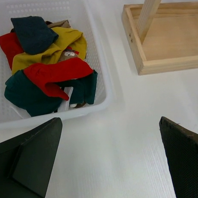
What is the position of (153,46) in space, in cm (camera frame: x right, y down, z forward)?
(17.8, -17.0, 53.4)

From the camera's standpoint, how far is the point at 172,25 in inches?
22.69

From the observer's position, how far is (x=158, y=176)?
38.7cm

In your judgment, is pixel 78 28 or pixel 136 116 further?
pixel 78 28

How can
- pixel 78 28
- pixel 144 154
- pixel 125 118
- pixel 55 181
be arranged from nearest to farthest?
pixel 55 181 < pixel 144 154 < pixel 125 118 < pixel 78 28

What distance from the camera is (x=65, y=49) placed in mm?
437

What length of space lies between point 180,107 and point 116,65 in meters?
0.221

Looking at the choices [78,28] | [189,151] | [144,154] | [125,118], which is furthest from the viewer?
[78,28]

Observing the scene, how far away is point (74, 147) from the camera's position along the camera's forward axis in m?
0.405

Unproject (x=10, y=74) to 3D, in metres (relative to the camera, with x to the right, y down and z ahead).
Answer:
(-0.227, -0.063, 0.441)

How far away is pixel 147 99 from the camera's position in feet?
1.522

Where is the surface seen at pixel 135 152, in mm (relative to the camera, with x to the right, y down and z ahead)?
(91, 132, 407)

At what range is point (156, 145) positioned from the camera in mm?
415

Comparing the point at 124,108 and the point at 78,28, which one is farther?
the point at 78,28

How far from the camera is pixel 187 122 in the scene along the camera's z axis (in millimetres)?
443

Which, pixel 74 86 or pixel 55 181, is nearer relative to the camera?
pixel 55 181

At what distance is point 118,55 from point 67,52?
0.538ft

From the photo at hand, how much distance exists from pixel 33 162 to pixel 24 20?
42.1 centimetres

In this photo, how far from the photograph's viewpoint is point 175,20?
58.6 centimetres

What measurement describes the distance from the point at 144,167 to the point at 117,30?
1.414 ft

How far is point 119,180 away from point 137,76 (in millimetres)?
286

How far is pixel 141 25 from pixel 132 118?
26.0 centimetres

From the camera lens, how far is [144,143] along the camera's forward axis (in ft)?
1.366
